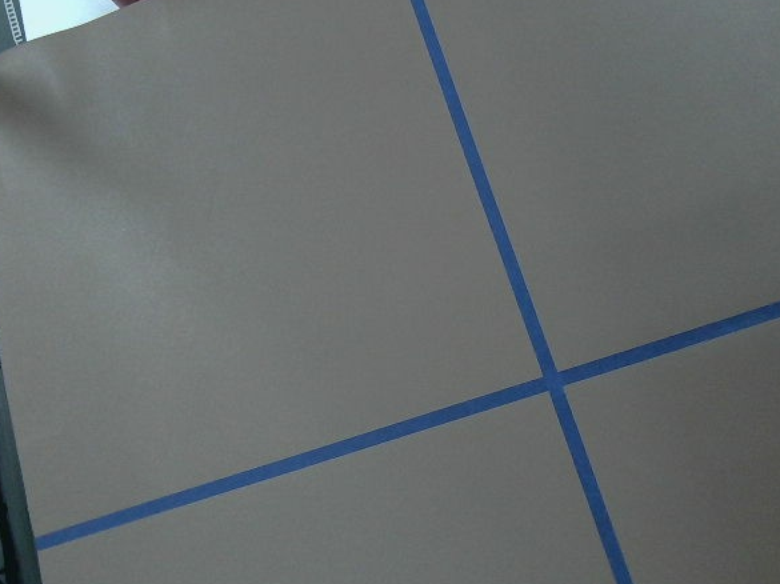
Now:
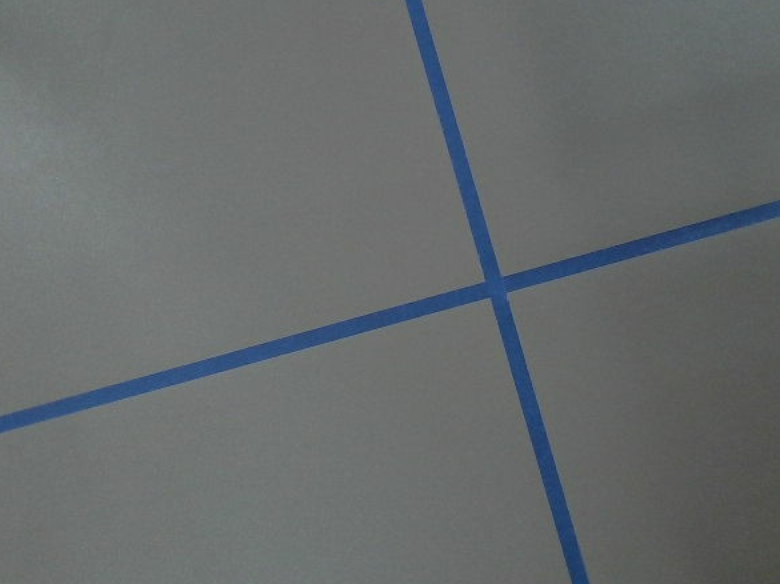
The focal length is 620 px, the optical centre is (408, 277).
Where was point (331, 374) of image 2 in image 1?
[409, 464]
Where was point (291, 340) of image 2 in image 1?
[373, 435]
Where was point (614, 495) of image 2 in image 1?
[677, 574]
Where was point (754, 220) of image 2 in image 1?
out of view
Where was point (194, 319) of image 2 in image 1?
[289, 418]
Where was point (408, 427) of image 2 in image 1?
[480, 512]
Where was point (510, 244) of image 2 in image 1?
[562, 342]
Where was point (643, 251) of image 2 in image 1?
[685, 344]
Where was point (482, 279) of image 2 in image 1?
[539, 374]
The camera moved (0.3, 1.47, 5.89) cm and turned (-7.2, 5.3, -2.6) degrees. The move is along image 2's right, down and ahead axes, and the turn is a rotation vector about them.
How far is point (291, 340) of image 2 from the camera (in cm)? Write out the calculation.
In image 1: (373, 435)
Lens distortion: small
With the camera's turn undone = (373, 435) rotated by (7.2, -5.3, 2.6) degrees = (311, 352)
Shift in x = 311 - 291 = 20 px
Pixels from centre = 311 - 408 = -97 px
Depth = (focal length * move right - pixels from centre * move ahead) / shift = (620 * 0.3 - (-97) * 5.89) / 20 = (186 - (-571.33)) / 20 = 757.33 / 20 = 37.9 cm
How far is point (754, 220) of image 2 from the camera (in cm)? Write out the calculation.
In image 1: out of view, so can't triangulate
Estimated depth ~ 37.3 cm
